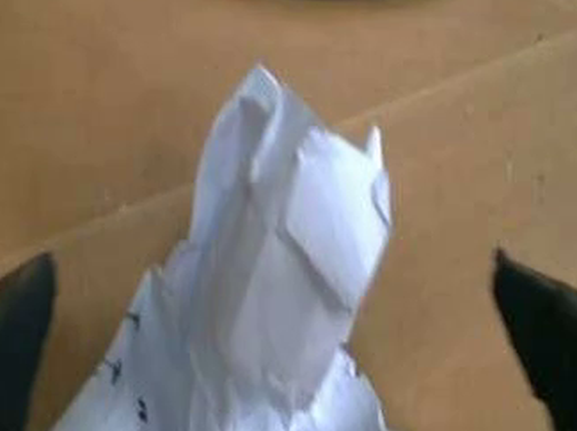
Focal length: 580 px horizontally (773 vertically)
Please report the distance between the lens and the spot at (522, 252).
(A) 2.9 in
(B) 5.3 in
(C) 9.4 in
(C) 9.4 in
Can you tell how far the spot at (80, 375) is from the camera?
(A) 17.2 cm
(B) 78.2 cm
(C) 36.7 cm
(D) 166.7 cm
(A) 17.2 cm
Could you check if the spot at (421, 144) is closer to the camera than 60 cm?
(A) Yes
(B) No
(A) Yes
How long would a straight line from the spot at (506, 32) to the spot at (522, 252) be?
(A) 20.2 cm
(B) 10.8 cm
(B) 10.8 cm
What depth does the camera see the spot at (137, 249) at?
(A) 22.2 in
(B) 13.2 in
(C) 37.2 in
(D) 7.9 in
(D) 7.9 in
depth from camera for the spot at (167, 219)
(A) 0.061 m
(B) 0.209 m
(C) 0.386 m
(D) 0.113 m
(B) 0.209 m
